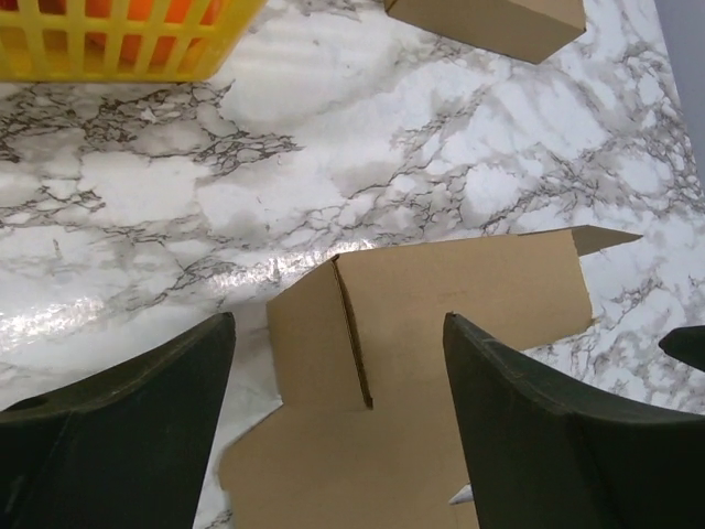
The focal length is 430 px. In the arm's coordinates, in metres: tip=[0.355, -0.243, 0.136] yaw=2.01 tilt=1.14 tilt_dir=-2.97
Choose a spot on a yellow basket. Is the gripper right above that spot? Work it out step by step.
Yellow basket: at (52, 39)
Going straight down, the gripper lands at: (245, 336)
Offset right in the picture ≈ -0.103 m
Offset up in the picture ≈ 0.125 m
Picture right, in the arm's axes = (cos(yaw), sin(yaw)) = (cos(2.01), sin(2.01)) = (-0.425, 0.905)
Picture up, in the arm's axes = (-sin(yaw), cos(yaw)) = (-0.905, -0.425)
Move = offset right × picture right + offset up × picture up = -0.103 × (-0.425, 0.905) + 0.125 × (-0.905, -0.425) = (-0.069, -0.146) m
Target = tip + move = (0.355, -0.243) + (-0.069, -0.146) = (0.286, -0.389) m
Length of the move = √((-0.069)² + (-0.146)²) = 0.161 m
Lined up (within 0.02 m)? 0.161 ≥ 0.02, so no
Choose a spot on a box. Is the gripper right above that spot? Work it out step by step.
Box: at (360, 451)
Going straight down, the gripper lands at: (245, 336)
Offset right in the picture ≈ 0.077 m
Offset up in the picture ≈ -0.071 m
Picture right, in the arm's axes = (cos(yaw), sin(yaw)) = (cos(2.01), sin(2.01)) = (-0.425, 0.905)
Picture up, in the arm's axes = (-sin(yaw), cos(yaw)) = (-0.905, -0.425)
Move = offset right × picture right + offset up × picture up = 0.077 × (-0.425, 0.905) + (-0.071) × (-0.905, -0.425) = (0.032, 0.100) m
Target = tip + move = (0.355, -0.243) + (0.032, 0.100) = (0.387, -0.143) m
Length of the move = √(0.032² + 0.100²) = 0.105 m
Lined up (within 0.02 m)? 0.105 ≥ 0.02, so no
